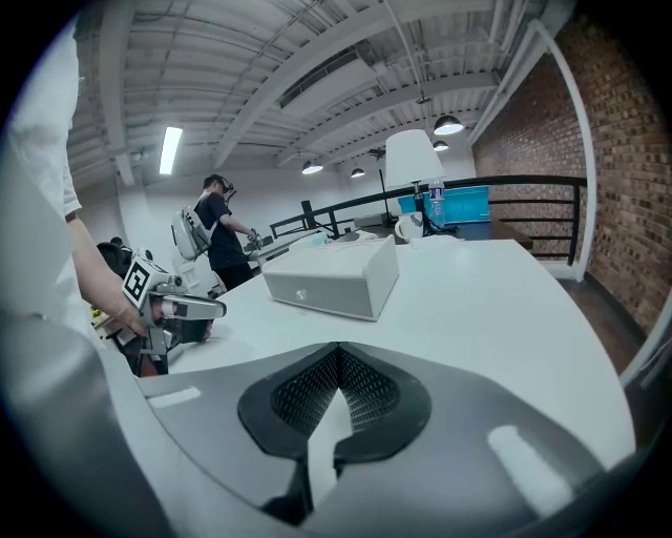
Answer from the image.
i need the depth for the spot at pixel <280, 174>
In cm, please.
411
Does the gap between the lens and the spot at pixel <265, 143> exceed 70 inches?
yes
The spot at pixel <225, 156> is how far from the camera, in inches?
103
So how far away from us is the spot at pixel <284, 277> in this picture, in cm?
27
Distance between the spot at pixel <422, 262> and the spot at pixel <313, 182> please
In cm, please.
534
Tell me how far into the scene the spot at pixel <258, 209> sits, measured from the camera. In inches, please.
149
